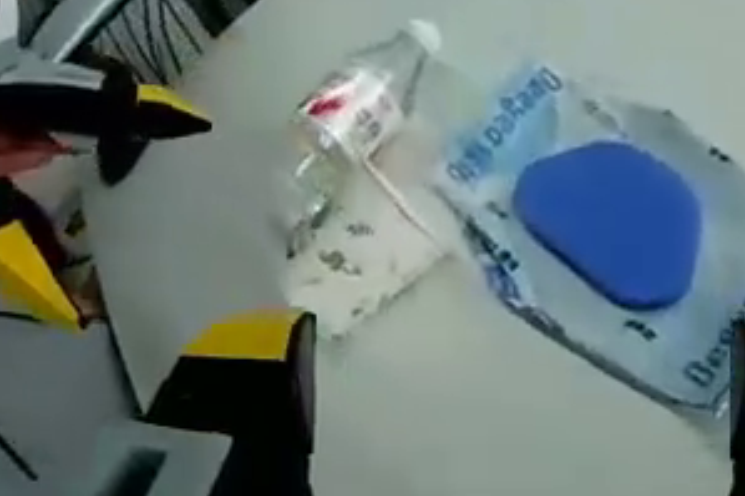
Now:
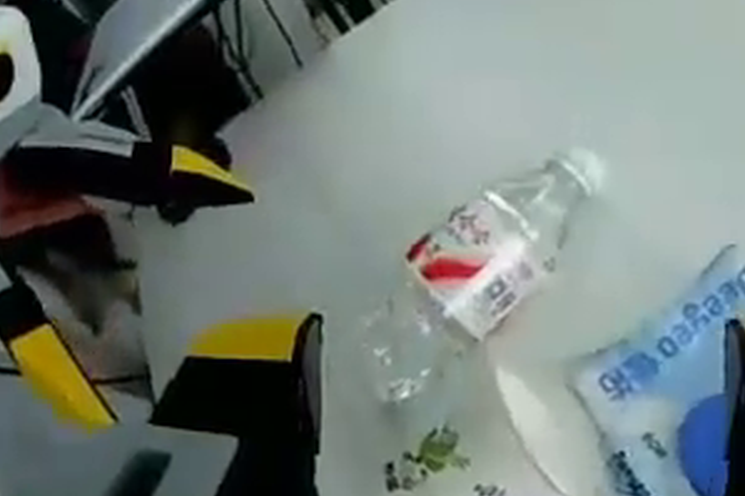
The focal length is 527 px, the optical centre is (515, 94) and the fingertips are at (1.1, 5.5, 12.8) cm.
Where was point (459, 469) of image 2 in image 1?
[337, 222]
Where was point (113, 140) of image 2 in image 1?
[83, 77]
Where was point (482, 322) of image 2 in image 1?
[357, 146]
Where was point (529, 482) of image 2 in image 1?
[396, 233]
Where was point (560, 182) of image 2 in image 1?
[407, 45]
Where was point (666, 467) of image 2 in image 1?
[509, 225]
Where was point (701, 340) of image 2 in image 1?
[521, 128]
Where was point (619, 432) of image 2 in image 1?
[468, 205]
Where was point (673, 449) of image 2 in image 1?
[512, 211]
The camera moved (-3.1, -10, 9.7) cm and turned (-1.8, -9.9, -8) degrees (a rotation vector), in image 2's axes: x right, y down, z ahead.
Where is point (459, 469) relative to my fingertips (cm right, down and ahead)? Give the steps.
In image 1: (337, 222)
Lens distortion: too large to triangulate
Depth by eye: about 16.4 cm
Right of the camera: about -2.1 cm
Down from the camera: about 14.4 cm
From the fingertips = (right, down, depth) - fingertips = (-2.1, 14.4, 16.4) - (1.1, 5.5, 12.8) = (-3.2, 8.9, 3.6) cm
If I closed now, would that point be between the fingertips? no
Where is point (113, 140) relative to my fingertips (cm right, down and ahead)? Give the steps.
In image 1: (83, 77)
Lens distortion: too large to triangulate
Depth by eye: about 20.9 cm
Right of the camera: about -20.4 cm
Down from the camera: about 2.3 cm
From the fingertips = (right, down, depth) - fingertips = (-20.4, 2.3, 20.9) - (1.1, 5.5, 12.8) = (-21.5, -3.2, 8.1) cm
If I closed now, would that point be between the fingertips? no
